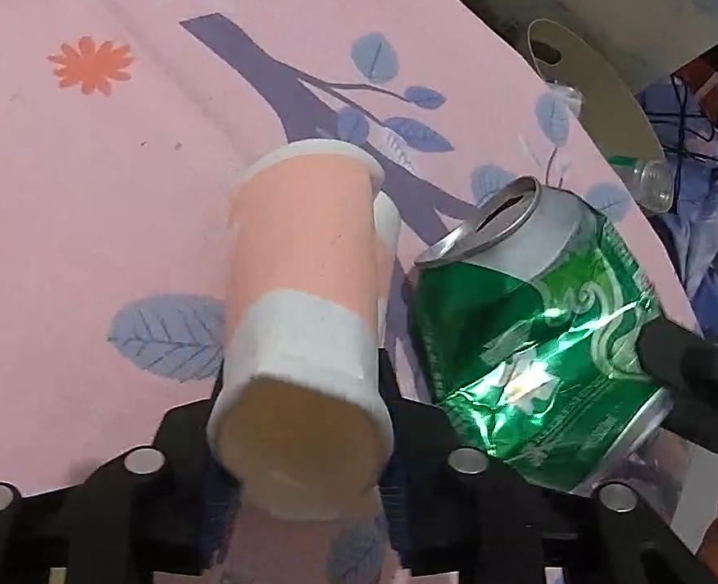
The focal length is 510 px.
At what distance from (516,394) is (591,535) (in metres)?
0.083

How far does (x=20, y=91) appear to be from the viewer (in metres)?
0.135

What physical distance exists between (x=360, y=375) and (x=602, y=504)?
0.048 m

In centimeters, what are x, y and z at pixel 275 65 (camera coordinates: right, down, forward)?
(-3.5, -9.8, 20.0)

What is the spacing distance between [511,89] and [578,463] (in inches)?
9.15

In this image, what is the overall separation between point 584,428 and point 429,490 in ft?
0.290

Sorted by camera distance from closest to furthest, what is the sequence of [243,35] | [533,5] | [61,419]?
[61,419] → [243,35] → [533,5]

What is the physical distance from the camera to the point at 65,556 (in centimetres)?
6.4

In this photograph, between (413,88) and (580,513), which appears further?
(413,88)

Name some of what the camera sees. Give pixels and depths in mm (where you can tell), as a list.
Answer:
- pink flowery bed sheet (9, 206): 122 mm
- can (542, 345): 151 mm
- pink paper cup (308, 304)

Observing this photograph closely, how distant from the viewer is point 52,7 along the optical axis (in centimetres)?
15.3

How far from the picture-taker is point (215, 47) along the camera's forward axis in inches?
7.39

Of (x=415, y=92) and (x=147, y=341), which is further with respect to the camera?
(x=415, y=92)

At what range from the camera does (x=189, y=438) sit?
0.289 feet

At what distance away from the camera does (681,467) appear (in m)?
0.251

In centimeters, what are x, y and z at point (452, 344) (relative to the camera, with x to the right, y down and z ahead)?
(3.1, 1.7, 16.2)

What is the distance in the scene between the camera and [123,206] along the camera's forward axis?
5.58 inches

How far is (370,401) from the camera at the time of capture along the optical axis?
0.272 ft
